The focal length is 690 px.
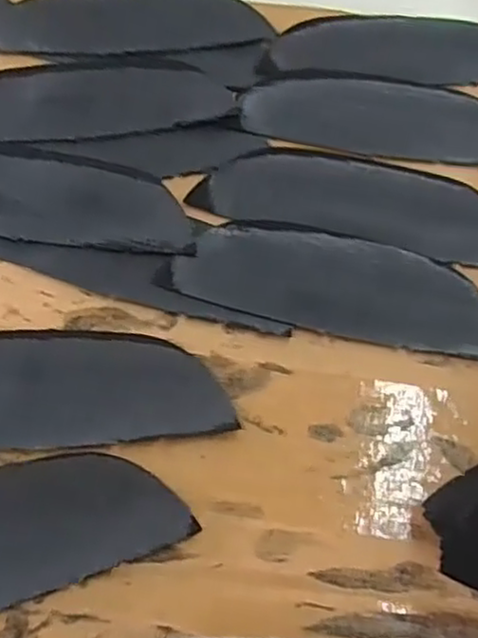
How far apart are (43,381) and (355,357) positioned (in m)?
0.125

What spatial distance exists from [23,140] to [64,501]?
0.557 ft

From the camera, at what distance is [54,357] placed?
0.912ft

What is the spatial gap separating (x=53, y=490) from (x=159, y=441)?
4.2cm

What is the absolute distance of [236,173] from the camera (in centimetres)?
31.8

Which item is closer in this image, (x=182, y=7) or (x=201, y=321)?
(x=201, y=321)

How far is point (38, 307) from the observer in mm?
287

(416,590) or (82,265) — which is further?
(82,265)

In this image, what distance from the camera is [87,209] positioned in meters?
0.306

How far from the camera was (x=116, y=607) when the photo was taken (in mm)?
240

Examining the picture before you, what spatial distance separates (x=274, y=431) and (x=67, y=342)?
0.298 ft

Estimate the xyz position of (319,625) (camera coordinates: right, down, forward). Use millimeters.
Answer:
(28, 105, 238)

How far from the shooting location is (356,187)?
0.315 metres

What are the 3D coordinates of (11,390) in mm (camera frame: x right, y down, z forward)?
(-89, 28, 272)

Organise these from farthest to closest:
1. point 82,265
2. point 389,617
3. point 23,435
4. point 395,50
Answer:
point 395,50 > point 82,265 > point 23,435 > point 389,617

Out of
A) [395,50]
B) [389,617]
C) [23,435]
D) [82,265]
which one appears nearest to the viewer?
[389,617]

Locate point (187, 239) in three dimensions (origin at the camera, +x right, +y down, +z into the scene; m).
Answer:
(-0.022, -0.034, 0.298)

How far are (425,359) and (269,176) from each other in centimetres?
11.0

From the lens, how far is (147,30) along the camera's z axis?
0.351 m

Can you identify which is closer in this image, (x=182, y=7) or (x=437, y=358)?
(x=437, y=358)

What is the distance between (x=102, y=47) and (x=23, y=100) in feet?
0.163

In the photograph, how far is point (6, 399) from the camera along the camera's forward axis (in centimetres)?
27.0

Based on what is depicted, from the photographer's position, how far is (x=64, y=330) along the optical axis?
0.931 feet
